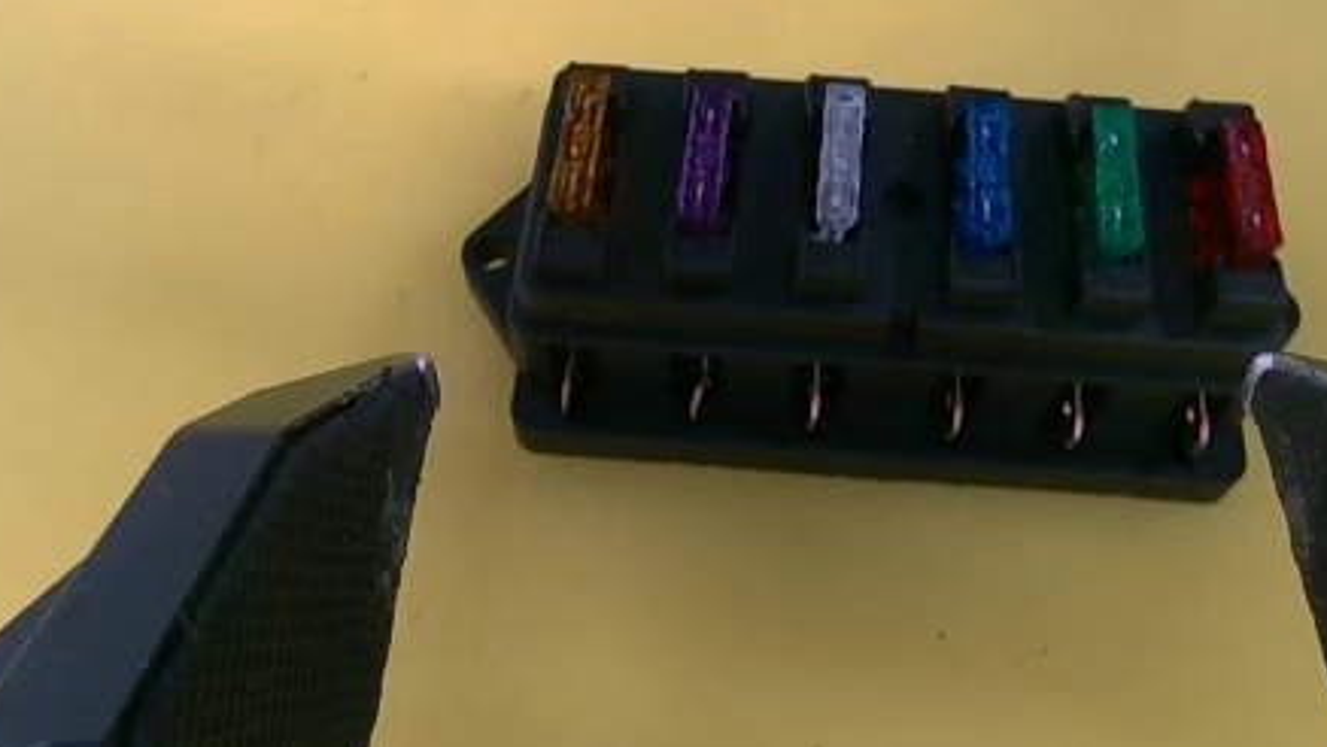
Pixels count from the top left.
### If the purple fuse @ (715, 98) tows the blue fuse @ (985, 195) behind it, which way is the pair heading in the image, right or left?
left

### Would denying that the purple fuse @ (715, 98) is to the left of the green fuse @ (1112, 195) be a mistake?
yes

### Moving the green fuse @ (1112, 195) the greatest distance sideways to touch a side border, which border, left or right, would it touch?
left

